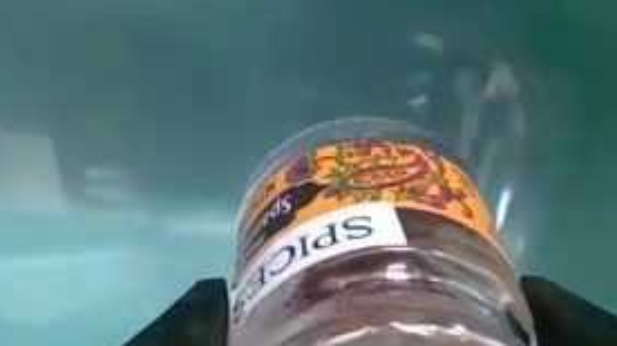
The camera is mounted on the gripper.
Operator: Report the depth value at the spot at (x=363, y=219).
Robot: 8.7 cm
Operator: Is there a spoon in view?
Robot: No, there is no spoon in view.
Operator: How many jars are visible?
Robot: One jar
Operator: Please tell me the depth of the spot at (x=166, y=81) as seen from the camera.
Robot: 16.3 cm
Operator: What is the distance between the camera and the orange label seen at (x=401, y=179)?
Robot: 9.3 cm
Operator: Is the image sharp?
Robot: No, the image is rather soft and blurry.
